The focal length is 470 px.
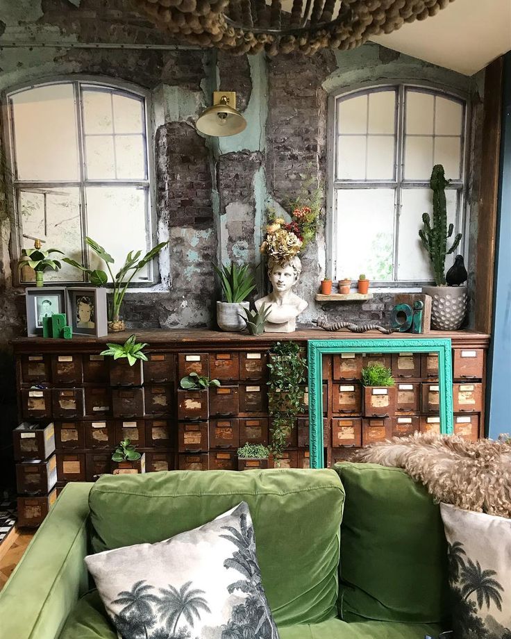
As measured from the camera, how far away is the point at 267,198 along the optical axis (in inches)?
135

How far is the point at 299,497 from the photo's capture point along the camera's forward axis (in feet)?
5.12

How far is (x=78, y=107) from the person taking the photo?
3430mm

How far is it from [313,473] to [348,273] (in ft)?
7.32

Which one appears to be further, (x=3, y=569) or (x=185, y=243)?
(x=185, y=243)

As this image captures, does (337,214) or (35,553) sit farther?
(337,214)

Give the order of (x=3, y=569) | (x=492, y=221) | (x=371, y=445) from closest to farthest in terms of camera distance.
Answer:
1. (x=371, y=445)
2. (x=3, y=569)
3. (x=492, y=221)

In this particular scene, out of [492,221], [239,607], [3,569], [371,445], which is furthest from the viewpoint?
[492,221]

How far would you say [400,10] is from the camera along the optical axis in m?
0.96

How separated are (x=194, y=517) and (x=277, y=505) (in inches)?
10.7

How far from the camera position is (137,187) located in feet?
11.5

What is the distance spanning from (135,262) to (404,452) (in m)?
2.47

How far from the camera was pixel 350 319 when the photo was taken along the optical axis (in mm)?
3598

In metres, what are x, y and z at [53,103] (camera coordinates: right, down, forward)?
(-1.46, -1.57, 3.41)

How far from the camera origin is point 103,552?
139 cm

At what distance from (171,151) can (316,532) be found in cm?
281

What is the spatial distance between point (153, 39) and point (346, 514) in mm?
3335

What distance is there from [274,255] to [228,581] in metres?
2.19

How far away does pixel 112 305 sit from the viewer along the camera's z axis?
348 cm

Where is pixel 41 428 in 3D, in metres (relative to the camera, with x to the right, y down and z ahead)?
(-1.39, 0.70, 3.04)

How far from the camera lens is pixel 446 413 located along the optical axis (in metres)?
3.08

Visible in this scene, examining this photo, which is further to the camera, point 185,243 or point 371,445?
point 185,243

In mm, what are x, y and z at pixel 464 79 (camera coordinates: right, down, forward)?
(1528, -1757, 3445)
